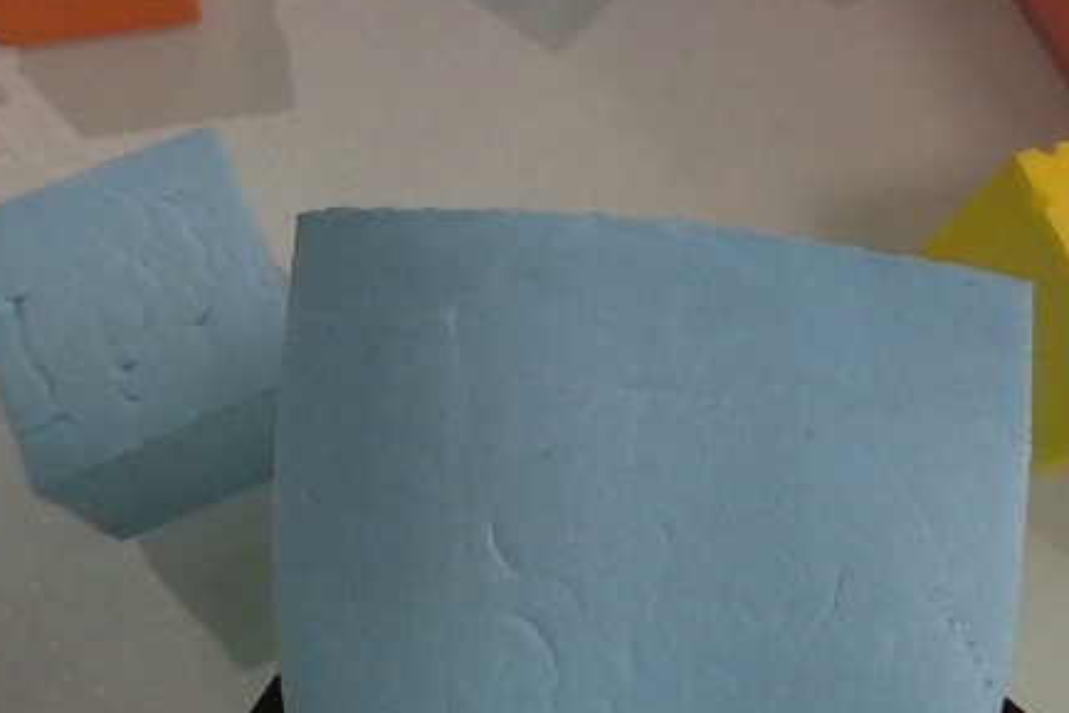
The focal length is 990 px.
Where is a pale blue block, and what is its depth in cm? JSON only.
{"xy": [653, 576], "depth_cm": 6.8}
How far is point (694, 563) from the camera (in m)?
0.069
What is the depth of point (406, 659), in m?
0.067
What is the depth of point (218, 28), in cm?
29.0
